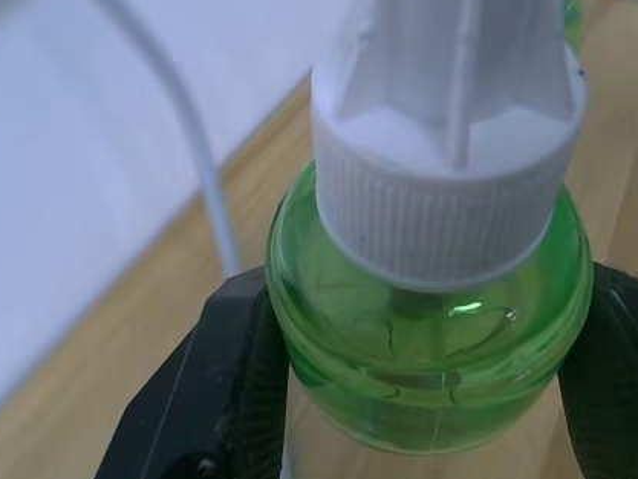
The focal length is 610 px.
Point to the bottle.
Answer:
(430, 325)

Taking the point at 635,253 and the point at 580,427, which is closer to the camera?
the point at 580,427

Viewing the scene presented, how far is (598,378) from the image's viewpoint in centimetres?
7.2

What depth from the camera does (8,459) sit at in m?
0.22

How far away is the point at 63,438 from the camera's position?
0.22 metres

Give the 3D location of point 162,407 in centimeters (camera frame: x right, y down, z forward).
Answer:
(-1.6, 1.7, 6.4)

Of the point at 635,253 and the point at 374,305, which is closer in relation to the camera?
the point at 374,305

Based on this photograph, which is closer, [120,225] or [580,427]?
[580,427]

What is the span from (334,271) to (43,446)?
194 mm

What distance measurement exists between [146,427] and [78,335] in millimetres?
200

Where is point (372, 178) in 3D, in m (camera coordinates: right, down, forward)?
(0.005, -0.006, 0.056)

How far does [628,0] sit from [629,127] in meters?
0.14

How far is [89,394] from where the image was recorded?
231 millimetres

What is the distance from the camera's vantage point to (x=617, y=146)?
11.40 inches

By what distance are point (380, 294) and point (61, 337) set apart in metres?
0.21

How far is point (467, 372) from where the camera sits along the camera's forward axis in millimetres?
68

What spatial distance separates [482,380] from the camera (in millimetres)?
69

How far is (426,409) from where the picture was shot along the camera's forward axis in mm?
71
